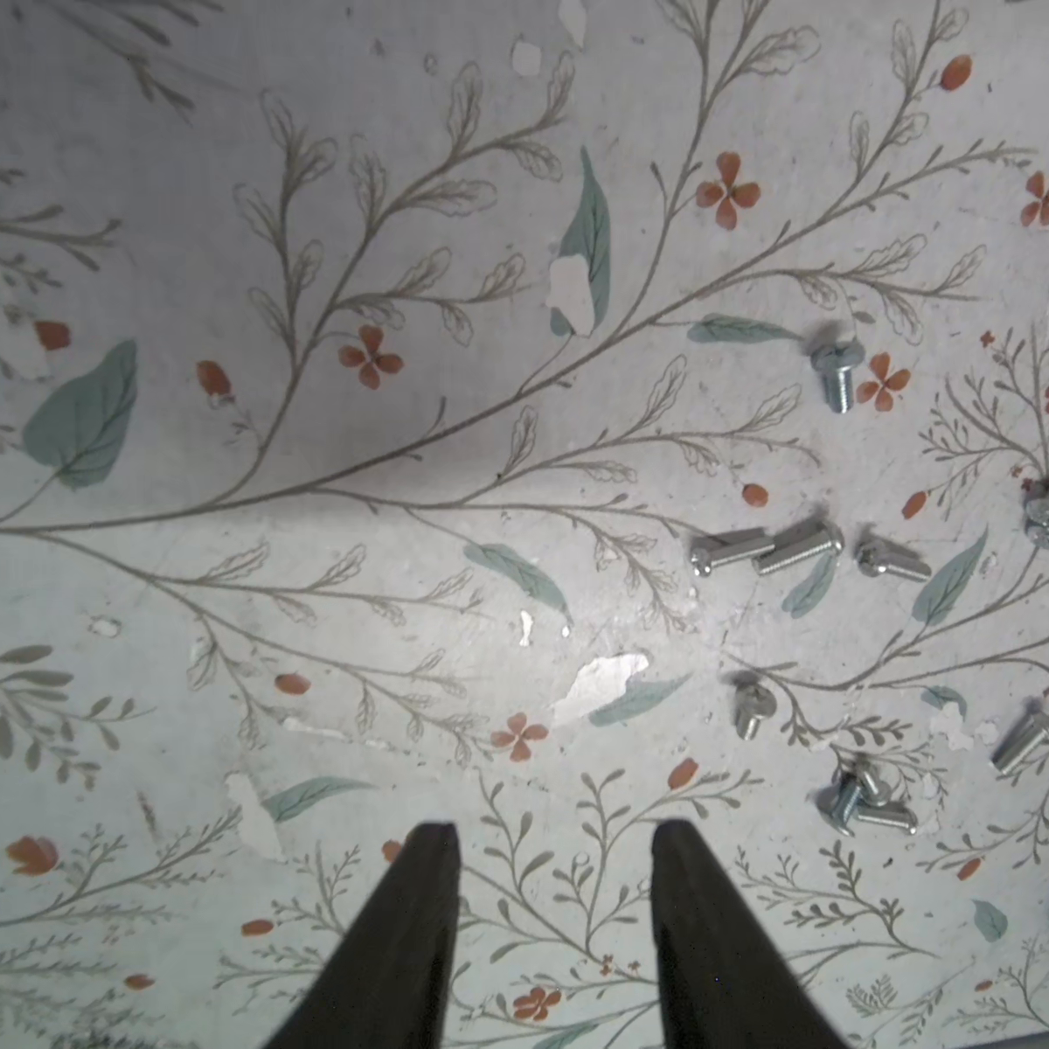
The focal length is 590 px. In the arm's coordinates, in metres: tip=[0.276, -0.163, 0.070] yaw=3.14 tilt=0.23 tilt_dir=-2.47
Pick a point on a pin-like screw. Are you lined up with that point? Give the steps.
Pin-like screw: at (1039, 726)
Going straight down, the gripper lands at: (522, 641)
Gap right in the image: about 0.168 m
Gap up in the image: about -0.044 m
Image right, in the arm's axes = (cos(yaw), sin(yaw)) = (cos(3.14), sin(3.14)) = (-1.000, 0.002)
Image up, in the arm's axes = (-sin(yaw), cos(yaw)) = (-0.002, -1.000)
Move = gap right * image right + gap up * image up = 0.168 * (-1.000, 0.002) + (-0.044) * (-0.002, -1.000) = (-0.168, 0.044) m
New position = tip + move = (0.276, -0.163) + (-0.168, 0.044) = (0.108, -0.119) m
Length of the move = sqrt((-0.168)^2 + 0.044^2) = 0.174 m
Lined up (within 0.02 m)? 0.174 >= 0.02, so no
